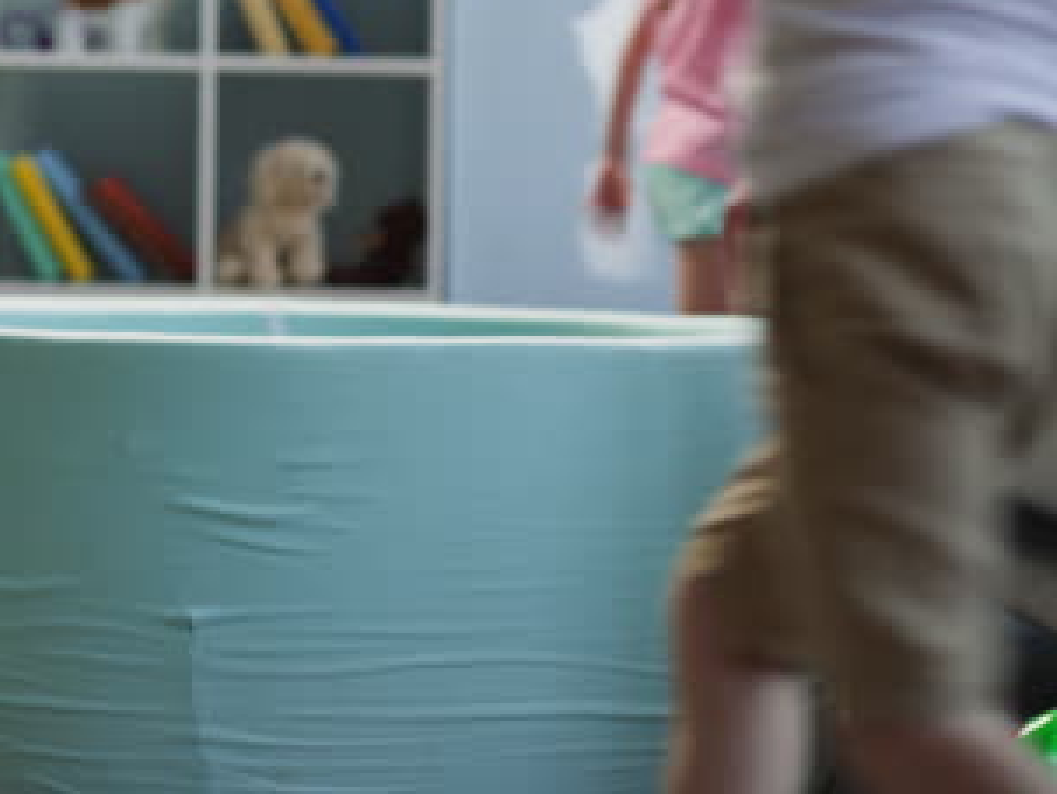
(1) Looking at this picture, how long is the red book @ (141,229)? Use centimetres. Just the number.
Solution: 20
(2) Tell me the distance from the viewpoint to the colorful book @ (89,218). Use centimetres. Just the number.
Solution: 468
